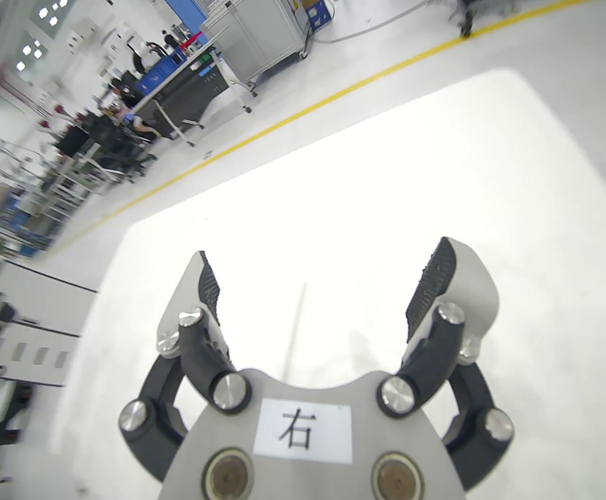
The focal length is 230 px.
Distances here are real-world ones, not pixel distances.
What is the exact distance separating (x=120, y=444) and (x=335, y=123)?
182.9 centimetres

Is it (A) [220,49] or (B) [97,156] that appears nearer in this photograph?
(A) [220,49]

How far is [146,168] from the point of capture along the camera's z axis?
12.177ft

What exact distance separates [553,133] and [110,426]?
77.2cm

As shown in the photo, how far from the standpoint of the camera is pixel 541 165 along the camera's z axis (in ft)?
0.706

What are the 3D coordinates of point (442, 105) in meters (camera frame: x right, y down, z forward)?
(0.190, -0.180, 0.310)

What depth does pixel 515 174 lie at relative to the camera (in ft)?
0.738

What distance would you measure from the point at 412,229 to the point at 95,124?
4626 mm

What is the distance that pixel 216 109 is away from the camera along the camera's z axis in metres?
3.260

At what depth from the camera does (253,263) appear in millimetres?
351

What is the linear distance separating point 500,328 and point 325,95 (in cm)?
211.2

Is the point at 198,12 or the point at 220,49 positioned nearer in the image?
the point at 220,49

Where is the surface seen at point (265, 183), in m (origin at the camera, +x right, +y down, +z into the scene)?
(-0.077, -0.098, 0.432)

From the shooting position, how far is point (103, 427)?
35.7 centimetres

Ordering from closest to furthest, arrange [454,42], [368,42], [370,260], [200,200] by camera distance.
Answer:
[370,260]
[200,200]
[454,42]
[368,42]

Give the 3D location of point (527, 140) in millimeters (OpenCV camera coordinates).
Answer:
(239, -102, 233)

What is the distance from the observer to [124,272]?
1.868ft

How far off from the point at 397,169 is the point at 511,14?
1.972m

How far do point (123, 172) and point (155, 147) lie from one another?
770 mm

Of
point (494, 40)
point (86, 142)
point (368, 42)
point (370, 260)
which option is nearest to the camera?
point (370, 260)

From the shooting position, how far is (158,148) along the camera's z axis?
12.807 feet

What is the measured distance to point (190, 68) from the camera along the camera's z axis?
2.365m

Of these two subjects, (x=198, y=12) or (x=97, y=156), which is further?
(x=198, y=12)
